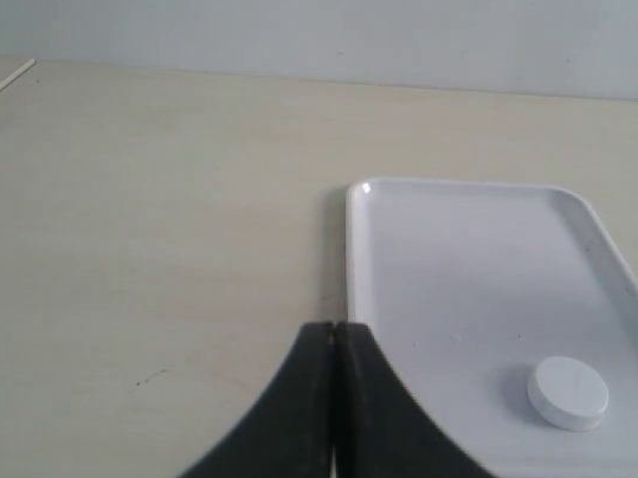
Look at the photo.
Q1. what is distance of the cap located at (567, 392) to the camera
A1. It's roughly 32 centimetres from the lens.

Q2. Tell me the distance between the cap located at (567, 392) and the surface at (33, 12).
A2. Around 67 centimetres, point to point.

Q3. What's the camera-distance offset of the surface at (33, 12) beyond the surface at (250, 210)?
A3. Around 20 centimetres, I think.

